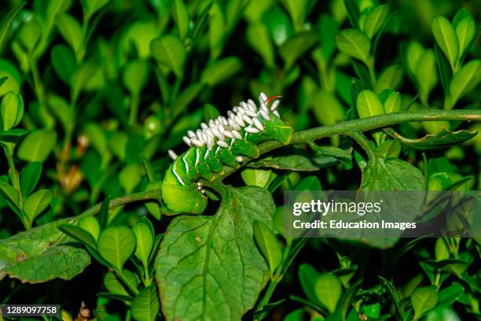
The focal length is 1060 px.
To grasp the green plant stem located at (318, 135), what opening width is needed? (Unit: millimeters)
Probably around 3 mm.
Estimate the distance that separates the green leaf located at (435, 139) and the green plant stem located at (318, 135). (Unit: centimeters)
It's about 4 cm.
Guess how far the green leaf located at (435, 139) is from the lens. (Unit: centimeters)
Looks like 36 cm.
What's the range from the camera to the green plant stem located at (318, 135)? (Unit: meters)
Approximately 0.36 m.
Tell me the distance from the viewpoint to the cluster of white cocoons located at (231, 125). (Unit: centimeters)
The cluster of white cocoons located at (231, 125) sits about 38 cm away.
